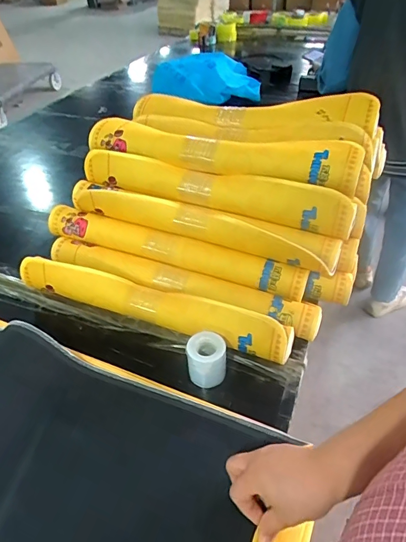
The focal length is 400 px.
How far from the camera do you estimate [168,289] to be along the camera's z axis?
703 millimetres

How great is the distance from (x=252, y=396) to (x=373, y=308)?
1482 millimetres

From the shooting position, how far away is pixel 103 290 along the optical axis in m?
0.71

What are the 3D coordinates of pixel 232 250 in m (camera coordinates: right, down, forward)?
(0.052, -0.037, 0.704)

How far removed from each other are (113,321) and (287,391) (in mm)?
327

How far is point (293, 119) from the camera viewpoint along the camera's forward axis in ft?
2.51

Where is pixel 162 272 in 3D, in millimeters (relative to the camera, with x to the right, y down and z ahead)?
(-73, 3, 719)

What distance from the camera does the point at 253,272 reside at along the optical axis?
68.8 cm

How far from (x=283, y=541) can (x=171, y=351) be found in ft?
1.02

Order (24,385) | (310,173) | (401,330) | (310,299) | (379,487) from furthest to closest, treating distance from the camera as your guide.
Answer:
(401,330) > (310,299) > (310,173) > (24,385) > (379,487)

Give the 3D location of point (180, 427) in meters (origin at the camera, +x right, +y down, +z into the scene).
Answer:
(-0.031, 0.216, 0.551)

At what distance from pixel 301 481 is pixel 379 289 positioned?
1578mm

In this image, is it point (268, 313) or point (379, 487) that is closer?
point (379, 487)

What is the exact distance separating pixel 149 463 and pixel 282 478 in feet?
0.62

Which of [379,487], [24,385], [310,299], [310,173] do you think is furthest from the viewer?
[310,299]

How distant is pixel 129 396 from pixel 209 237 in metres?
0.30

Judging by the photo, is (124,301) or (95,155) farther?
(95,155)

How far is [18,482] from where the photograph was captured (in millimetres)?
488

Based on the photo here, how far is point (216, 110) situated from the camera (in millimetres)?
833

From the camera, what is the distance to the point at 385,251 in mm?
1634

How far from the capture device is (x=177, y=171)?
0.74 metres

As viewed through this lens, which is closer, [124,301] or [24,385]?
[24,385]

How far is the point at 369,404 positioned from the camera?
1.62 m
